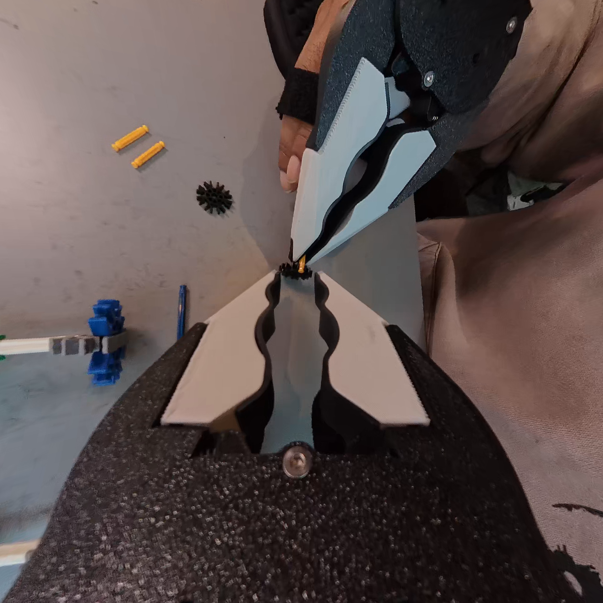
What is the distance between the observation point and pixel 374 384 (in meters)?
0.073

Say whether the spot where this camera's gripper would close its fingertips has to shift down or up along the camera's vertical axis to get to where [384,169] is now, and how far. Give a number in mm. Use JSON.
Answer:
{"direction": "up", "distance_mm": 59}

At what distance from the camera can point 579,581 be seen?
0.131m

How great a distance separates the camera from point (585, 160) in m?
0.250

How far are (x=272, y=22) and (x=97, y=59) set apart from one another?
149 mm

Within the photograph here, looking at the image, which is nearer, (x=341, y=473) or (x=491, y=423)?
(x=341, y=473)

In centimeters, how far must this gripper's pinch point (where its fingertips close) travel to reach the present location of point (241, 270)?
4.4

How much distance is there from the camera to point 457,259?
0.280 m

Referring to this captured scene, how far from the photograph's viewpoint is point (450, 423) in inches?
2.50

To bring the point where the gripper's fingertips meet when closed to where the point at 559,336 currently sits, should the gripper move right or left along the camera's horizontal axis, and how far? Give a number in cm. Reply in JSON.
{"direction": "right", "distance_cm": 16.4}

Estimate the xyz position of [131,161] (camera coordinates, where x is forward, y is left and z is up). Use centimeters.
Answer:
(15.5, 10.4, 8.5)

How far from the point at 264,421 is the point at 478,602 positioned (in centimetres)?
5.3

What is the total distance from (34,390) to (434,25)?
0.777ft

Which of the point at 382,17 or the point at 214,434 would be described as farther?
the point at 382,17

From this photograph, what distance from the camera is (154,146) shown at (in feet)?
0.521

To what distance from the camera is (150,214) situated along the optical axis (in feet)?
0.501

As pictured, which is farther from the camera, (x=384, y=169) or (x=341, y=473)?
(x=384, y=169)

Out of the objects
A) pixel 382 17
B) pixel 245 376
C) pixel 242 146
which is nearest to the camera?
pixel 245 376

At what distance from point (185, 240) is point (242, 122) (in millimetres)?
111

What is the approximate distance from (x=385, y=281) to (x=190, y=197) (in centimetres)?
16.6

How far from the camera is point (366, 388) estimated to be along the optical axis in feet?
0.237

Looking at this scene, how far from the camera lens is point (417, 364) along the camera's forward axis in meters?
0.080

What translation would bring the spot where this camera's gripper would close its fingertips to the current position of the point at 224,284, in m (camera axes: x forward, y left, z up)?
(0.010, 0.050, -0.004)

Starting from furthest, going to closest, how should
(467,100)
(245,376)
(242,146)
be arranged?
(242,146) → (467,100) → (245,376)

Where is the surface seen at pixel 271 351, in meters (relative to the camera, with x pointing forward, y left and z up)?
(0.166, 0.020, -0.033)

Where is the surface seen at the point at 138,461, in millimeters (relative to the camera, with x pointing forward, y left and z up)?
(56, 36, -35)

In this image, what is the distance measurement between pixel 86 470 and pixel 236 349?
0.144 feet
